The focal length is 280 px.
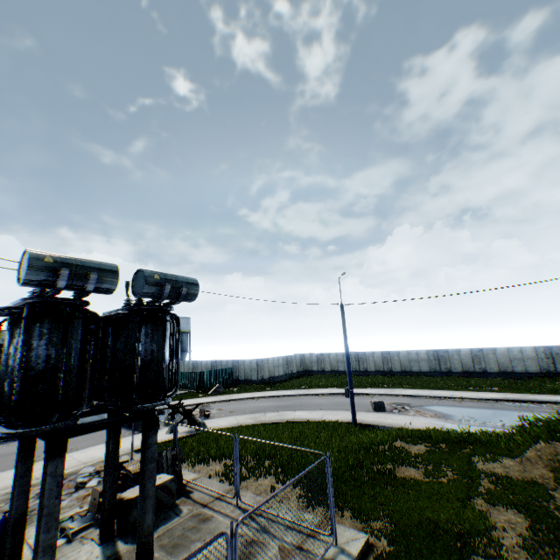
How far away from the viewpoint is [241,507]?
9.45m

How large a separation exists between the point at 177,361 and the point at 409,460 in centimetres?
1018

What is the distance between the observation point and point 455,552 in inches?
268

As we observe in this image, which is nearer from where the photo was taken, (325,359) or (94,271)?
(94,271)

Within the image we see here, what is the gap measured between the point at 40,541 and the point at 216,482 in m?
6.74

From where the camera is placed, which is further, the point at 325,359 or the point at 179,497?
the point at 325,359

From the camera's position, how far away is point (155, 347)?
8.20 m

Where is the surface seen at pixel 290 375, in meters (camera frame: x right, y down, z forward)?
(1.77, 15.47, 45.22)

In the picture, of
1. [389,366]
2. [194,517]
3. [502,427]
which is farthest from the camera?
[389,366]

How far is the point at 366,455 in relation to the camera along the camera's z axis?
1204 centimetres

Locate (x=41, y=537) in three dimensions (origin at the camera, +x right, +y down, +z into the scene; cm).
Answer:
(-482, 521, 566)

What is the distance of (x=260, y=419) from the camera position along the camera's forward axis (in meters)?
20.5

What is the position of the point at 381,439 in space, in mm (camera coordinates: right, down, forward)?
(4653, 7352, 12891)

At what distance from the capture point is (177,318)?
8.83 metres

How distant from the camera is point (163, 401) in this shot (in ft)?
26.7

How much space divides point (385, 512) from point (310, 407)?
53.5 ft

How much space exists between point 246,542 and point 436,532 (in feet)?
16.8

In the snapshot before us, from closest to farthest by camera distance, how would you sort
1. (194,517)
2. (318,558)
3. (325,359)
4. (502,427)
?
(318,558), (194,517), (502,427), (325,359)

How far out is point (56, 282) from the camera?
606 cm

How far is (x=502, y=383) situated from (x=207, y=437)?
2913 cm

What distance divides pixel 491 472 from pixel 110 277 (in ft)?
44.4

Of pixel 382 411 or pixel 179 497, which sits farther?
pixel 382 411

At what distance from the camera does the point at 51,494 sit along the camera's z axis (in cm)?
589
